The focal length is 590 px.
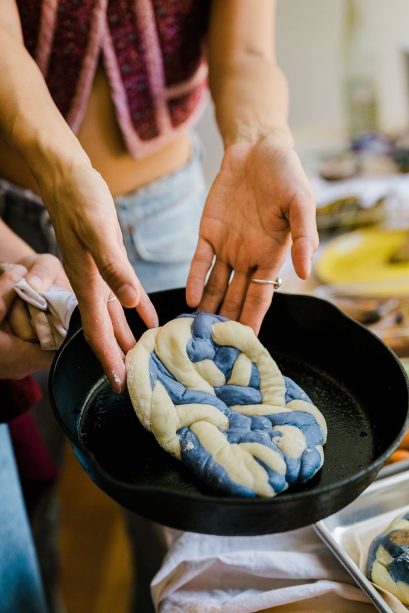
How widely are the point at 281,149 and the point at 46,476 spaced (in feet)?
2.80

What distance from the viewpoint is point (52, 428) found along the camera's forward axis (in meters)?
1.37

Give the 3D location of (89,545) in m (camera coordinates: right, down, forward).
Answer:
(-0.35, 0.73, 1.83)

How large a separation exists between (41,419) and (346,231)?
90cm

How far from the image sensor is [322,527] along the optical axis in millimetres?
687

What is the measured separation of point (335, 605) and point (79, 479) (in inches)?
60.9

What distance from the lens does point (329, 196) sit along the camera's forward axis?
1712 millimetres

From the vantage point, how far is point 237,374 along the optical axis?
28.0 inches

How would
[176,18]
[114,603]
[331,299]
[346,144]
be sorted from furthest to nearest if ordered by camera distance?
[346,144] → [114,603] → [331,299] → [176,18]

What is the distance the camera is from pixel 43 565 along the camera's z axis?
155cm

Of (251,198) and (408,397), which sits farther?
(251,198)

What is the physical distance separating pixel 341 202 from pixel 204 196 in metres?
0.47

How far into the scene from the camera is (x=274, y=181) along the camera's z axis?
0.78 m

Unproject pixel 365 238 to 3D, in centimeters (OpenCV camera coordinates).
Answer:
(41, -17, 150)

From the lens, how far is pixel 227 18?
1.02 m

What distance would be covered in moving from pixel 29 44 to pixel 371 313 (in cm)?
77

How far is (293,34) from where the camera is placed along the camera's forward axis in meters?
2.65

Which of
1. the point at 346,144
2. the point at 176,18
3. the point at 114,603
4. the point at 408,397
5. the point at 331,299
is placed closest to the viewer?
the point at 408,397

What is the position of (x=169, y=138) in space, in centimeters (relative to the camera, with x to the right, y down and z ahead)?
(-6, -31, 108)

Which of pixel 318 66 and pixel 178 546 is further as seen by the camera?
pixel 318 66

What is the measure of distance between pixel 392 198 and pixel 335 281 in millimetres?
417

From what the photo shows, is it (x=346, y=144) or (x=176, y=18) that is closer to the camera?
(x=176, y=18)

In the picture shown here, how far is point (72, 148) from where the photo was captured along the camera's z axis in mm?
666
